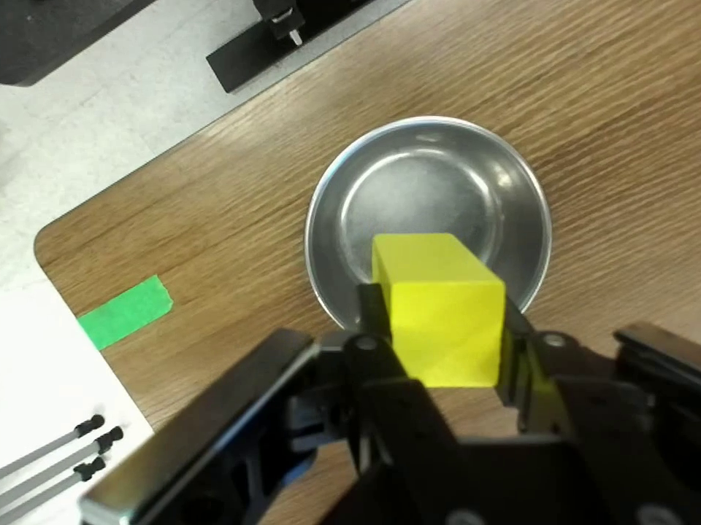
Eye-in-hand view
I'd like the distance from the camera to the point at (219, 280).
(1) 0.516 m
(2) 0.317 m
(2)
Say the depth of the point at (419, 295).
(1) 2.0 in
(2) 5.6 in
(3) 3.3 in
(2)
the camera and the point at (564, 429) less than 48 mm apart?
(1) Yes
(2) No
(2)
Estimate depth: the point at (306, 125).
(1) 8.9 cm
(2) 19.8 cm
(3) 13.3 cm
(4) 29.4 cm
(4)
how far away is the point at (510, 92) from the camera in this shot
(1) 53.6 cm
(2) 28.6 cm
(2)
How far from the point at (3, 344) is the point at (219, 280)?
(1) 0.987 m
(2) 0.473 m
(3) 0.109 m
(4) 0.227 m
(1)
